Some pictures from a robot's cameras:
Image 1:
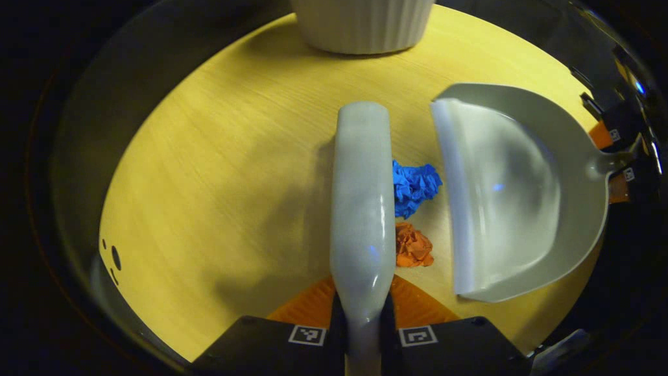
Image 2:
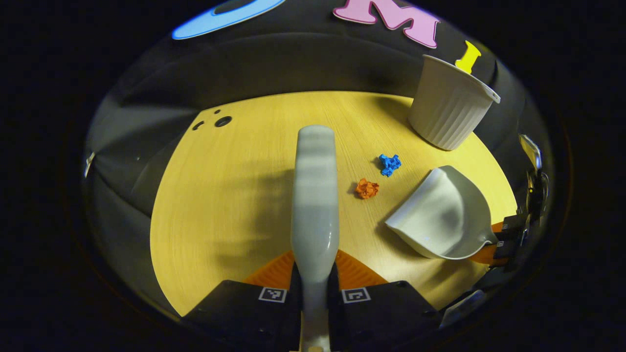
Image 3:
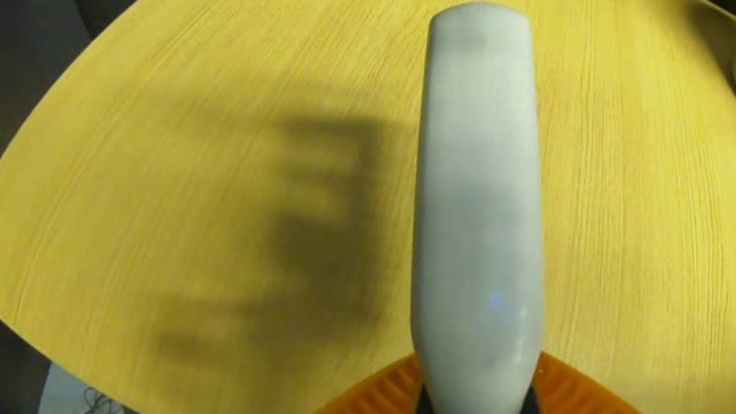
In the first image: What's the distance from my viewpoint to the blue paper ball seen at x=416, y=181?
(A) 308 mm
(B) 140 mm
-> B
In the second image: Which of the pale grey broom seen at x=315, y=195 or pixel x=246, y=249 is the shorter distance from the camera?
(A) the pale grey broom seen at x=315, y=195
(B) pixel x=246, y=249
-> A
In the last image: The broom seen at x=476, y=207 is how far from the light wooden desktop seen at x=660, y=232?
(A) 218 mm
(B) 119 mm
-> A
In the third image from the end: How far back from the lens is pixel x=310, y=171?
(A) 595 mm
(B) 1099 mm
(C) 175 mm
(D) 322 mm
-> C
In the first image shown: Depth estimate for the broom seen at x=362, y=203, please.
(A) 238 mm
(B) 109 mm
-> B
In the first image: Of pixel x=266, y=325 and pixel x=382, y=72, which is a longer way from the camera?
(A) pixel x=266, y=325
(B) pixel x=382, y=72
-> B
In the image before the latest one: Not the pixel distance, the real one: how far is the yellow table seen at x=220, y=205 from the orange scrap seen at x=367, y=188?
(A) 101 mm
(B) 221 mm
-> B
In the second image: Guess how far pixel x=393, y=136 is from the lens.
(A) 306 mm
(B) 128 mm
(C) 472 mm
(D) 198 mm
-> A
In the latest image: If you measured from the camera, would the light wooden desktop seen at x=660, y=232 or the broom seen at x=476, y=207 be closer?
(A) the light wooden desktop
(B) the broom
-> B
